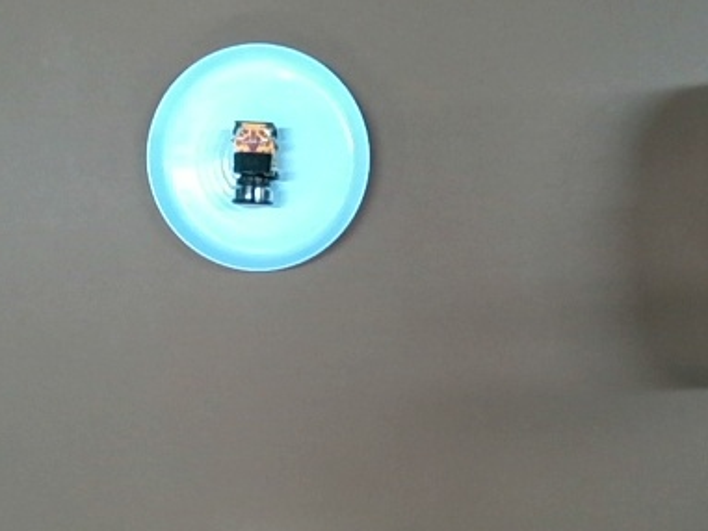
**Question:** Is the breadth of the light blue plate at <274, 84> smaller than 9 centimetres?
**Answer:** no

